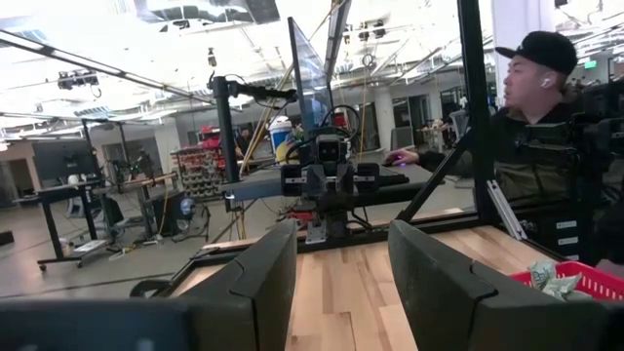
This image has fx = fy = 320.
At what distance from the camera does the basket seen at (x=583, y=279) appear?
Approx. 35 cm.
At what distance from the camera does pixel (x=393, y=97) appear?
Approx. 381 cm.
At what distance from the camera does pixel (x=108, y=116) appear?
Approx. 389 cm.
At what distance from the camera does pixel (x=273, y=58) appear?
Approx. 381 cm.
